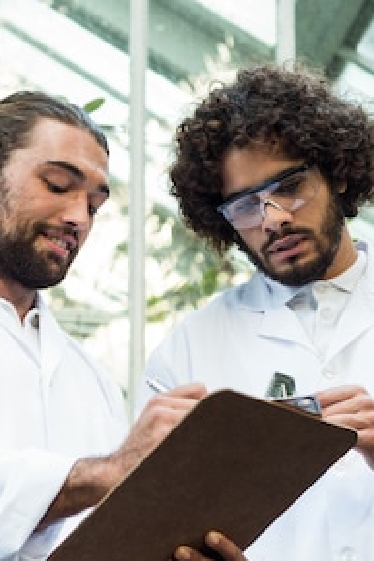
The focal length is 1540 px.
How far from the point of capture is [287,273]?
2.74m

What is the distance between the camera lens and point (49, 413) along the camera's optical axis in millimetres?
2405

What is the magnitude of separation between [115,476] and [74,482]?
0.18ft

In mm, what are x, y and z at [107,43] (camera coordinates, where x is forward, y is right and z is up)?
(4385, -224, 667)

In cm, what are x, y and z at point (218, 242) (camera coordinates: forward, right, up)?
(305, 6, 7)

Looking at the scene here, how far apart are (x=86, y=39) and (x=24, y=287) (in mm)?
1899

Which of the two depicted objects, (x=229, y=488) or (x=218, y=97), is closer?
(x=229, y=488)

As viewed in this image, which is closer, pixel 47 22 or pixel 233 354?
pixel 233 354

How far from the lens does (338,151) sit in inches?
112

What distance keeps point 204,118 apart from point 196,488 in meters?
1.09

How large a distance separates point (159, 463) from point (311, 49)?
2.75 meters

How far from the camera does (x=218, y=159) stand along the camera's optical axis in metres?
2.90

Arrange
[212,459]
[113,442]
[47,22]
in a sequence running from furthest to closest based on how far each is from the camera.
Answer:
[47,22] > [113,442] > [212,459]

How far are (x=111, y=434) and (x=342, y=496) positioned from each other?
393 mm

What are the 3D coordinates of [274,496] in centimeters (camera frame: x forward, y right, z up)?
(210, 12, -30)

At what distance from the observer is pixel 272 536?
254cm

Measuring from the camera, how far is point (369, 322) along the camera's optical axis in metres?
2.73

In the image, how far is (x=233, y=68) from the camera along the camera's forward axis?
445cm

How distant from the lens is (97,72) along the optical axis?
436 centimetres

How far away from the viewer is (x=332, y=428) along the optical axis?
2.02 m

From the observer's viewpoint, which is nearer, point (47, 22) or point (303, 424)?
point (303, 424)

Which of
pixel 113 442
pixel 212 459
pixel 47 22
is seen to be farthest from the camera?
pixel 47 22

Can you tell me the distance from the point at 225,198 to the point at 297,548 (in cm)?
69
